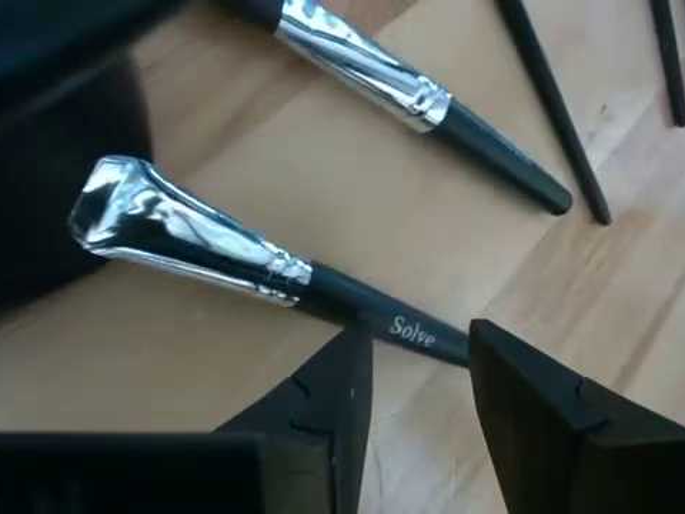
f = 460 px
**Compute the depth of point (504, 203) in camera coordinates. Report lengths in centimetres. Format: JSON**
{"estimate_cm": 15.0}

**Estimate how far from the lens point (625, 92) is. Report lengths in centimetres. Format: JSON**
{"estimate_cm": 17.5}

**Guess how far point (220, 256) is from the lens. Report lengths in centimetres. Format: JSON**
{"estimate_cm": 9.8}

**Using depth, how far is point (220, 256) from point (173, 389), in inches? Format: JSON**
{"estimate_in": 1.3}

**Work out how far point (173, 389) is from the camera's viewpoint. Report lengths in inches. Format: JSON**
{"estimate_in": 4.2}

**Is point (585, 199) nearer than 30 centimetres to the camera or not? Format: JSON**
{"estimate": true}

